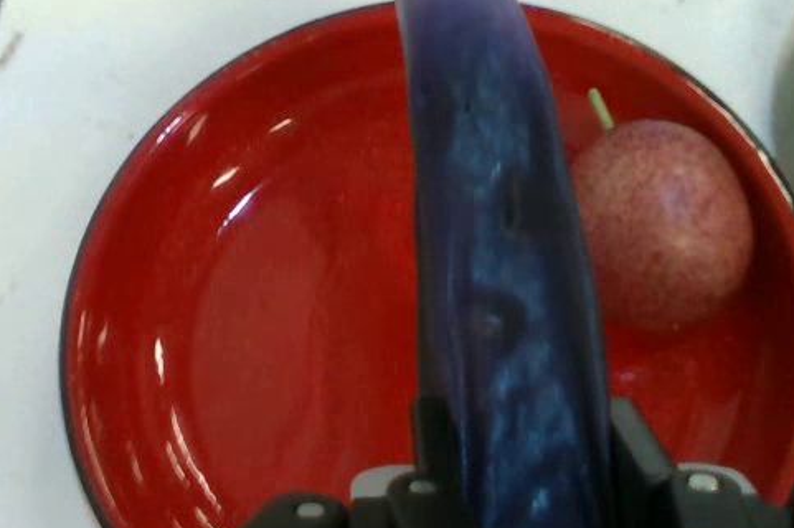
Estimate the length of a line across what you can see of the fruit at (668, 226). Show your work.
Real span ≈ 6.4 cm
Opposite edges: (644, 120), (691, 323)
Apparent span = √((691 − 644)² + (323 − 120)²) = 208 px
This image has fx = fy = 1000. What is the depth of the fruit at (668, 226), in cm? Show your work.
Depth = focal length × real span ÷ apparent span = 1000 × 6.4 ÷ 208 = 30.8 cm
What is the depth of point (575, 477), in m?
0.163
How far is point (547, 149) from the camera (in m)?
0.185
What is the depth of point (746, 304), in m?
0.326
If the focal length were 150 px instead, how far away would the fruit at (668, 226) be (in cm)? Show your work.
Depth = focal length × real span ÷ apparent span = 150 × 6.4 ÷ 208 = 4.6 cm
